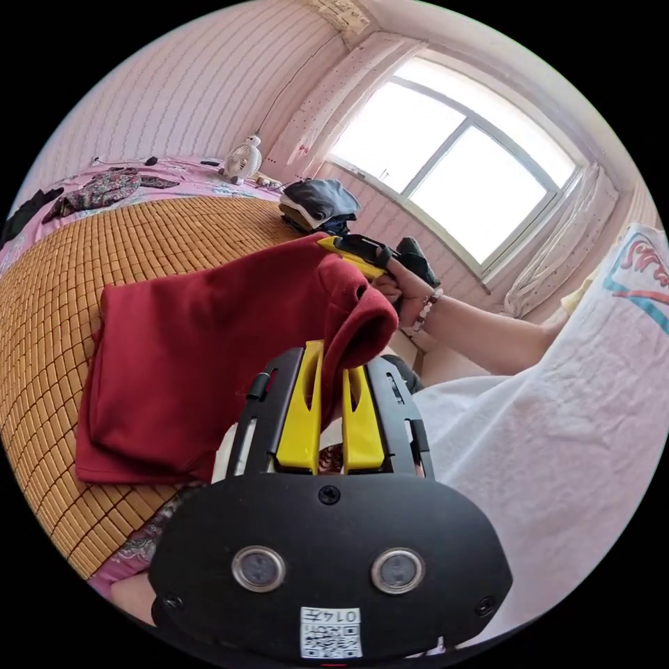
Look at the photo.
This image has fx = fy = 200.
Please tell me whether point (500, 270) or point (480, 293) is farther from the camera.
Point (480, 293)
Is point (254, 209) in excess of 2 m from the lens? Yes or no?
No
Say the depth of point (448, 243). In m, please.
Around 1.54 m
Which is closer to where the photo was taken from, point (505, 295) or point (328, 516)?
Point (328, 516)
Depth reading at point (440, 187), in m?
Around 1.40 m
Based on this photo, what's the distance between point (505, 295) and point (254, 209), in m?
Around 2.11 m
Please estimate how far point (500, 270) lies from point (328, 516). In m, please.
Around 2.10 m
